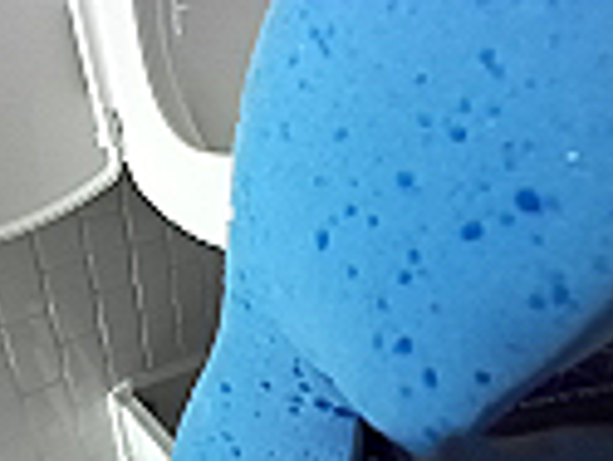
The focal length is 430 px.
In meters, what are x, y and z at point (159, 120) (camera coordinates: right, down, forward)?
(-0.145, -0.109, 0.428)

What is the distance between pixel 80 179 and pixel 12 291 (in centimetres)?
40.2

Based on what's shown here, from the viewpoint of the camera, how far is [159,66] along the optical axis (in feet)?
1.45

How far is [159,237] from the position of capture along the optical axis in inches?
36.19

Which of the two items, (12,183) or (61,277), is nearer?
(12,183)

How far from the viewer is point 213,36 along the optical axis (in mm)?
480

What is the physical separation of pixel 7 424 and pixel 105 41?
0.75 meters

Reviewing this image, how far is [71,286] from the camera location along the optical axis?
81.9 centimetres

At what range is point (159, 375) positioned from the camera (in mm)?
998

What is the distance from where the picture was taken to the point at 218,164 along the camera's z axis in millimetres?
361

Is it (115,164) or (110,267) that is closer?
(115,164)

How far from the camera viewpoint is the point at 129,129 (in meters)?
0.47

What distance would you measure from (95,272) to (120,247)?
0.06 metres

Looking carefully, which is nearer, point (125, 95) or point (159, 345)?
point (125, 95)

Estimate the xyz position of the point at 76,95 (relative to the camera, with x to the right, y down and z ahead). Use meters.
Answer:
(-0.247, -0.145, 0.468)

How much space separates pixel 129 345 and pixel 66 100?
634 mm

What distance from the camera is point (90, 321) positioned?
86.7 cm
